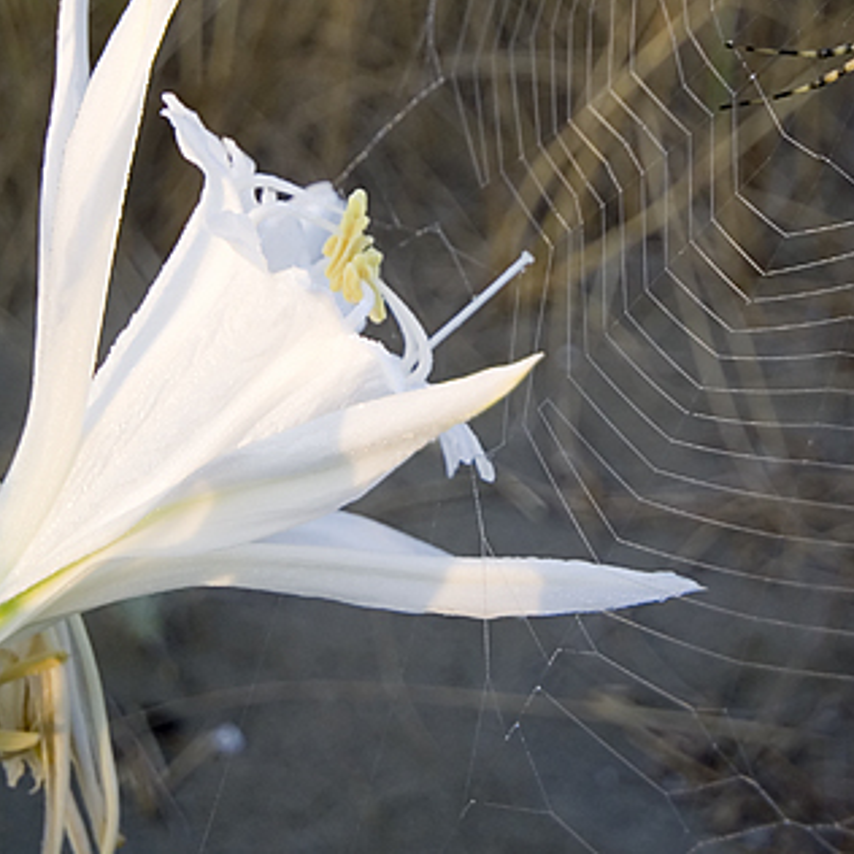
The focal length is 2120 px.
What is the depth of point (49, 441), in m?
0.243
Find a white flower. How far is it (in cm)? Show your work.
Pixel: (228, 390)
Opposite edges: (60, 17), (390, 606)
Apparent span = √((390 − 60)² + (606 − 17)²) = 675 px
True span ≈ 7.9 cm
Distance = focal length × true span ÷ apparent span = 2120 × 7.9 ÷ 675 = 24.8 cm
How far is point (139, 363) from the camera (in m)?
0.258
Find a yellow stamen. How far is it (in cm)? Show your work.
Pixel: (355, 258)
Opposite edges: (349, 195), (374, 322)
Apparent span = √((374 − 349)² + (322 − 195)²) = 129 px
True span ≈ 1.6 cm
Distance = focal length × true span ÷ apparent span = 2120 × 1.6 ÷ 129 = 26.3 cm
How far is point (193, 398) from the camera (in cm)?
25.2
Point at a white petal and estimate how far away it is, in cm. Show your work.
Pixel: (395, 576)
Opposite edges: (87, 587), (698, 587)
Apparent span = 698 − 87 = 611 px
True span ≈ 7.1 cm
Distance = focal length × true span ÷ apparent span = 2120 × 7.1 ÷ 611 = 24.6 cm
